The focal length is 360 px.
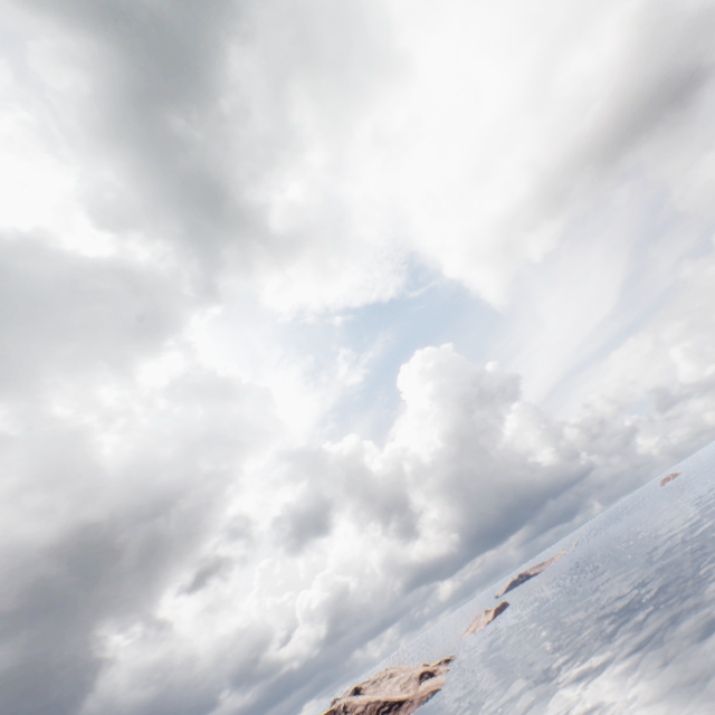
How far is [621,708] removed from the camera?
128ft

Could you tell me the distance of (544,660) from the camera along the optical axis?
68375 millimetres

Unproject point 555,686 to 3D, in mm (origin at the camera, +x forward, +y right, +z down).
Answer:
(54688, 30334, 50330)

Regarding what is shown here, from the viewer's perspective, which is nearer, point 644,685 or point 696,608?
point 644,685

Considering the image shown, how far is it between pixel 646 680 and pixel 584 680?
12768mm

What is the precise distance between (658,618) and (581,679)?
1524 centimetres

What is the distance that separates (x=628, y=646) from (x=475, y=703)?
36.3 meters

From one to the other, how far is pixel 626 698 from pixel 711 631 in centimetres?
1289

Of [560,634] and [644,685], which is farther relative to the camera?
[560,634]

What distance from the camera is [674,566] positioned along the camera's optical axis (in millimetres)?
71312

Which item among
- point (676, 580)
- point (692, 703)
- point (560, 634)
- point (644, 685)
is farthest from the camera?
point (560, 634)

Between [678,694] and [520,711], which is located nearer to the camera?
[678,694]

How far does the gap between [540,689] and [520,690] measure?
22.5 ft

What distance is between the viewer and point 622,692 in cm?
4184

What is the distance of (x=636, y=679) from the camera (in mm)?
42438

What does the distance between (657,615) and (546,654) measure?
26.2 m

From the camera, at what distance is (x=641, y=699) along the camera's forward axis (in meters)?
38.2

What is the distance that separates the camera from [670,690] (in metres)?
36.5

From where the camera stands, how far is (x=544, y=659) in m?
69.0

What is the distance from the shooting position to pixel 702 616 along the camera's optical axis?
153 feet

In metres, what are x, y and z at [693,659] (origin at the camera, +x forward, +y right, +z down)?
(38.97, 36.59, 32.94)

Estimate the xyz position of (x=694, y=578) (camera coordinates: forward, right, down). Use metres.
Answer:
(59.59, 56.15, 36.78)

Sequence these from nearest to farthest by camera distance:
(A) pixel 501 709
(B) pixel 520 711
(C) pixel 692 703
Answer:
1. (C) pixel 692 703
2. (B) pixel 520 711
3. (A) pixel 501 709
